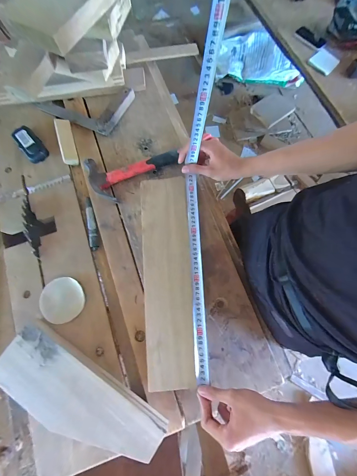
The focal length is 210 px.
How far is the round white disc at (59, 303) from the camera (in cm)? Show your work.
Endpoints: (61, 277), (61, 324)
Actual size ≈ 10.1 cm
Size in pixels = 324 - 277 = 47 px
Distance from the camera = focal length · actual size / size in pixels = 210 · 10.1 / 47 = 45.1 cm
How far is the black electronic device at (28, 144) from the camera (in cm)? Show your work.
Endpoints: (16, 128), (43, 161)
Actual size ≈ 10.8 cm
Size in pixels = √((43 - 16)² + (161 - 128)²) = 43 px
Distance from the camera = focal length · actual size / size in pixels = 210 · 10.8 / 43 = 52.7 cm
